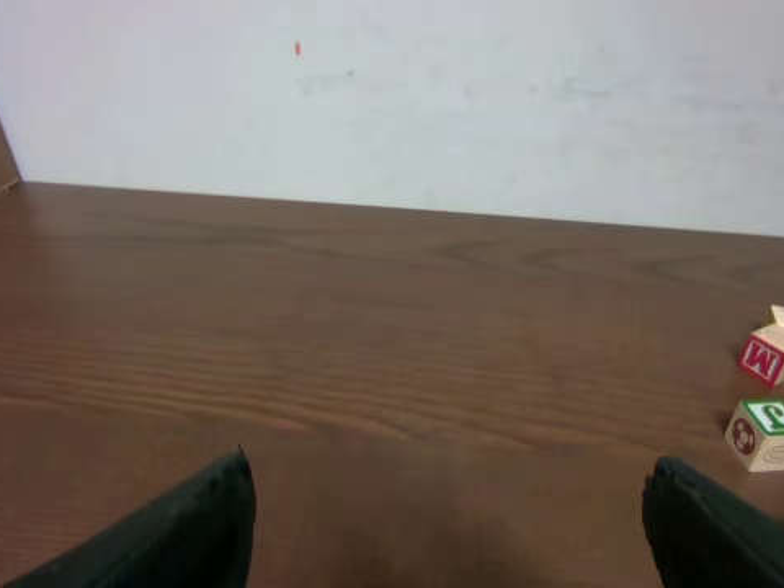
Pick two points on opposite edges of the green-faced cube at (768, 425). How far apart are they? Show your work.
True size ≈ 4.0 cm
Endpoints: (768, 400), (768, 471)
Size in the image = 471 − 400 = 71 px
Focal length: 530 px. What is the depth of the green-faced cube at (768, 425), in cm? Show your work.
Distance from the camera = focal length × true size / size in the image = 530 × 4.0 / 71 = 29.9 cm
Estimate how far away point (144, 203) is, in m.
0.591
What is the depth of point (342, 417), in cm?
33.0
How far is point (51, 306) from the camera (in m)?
0.416
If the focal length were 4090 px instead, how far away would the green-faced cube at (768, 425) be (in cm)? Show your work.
Distance from the camera = focal length × true size / size in the image = 4090 × 4.0 / 71 = 230.4 cm
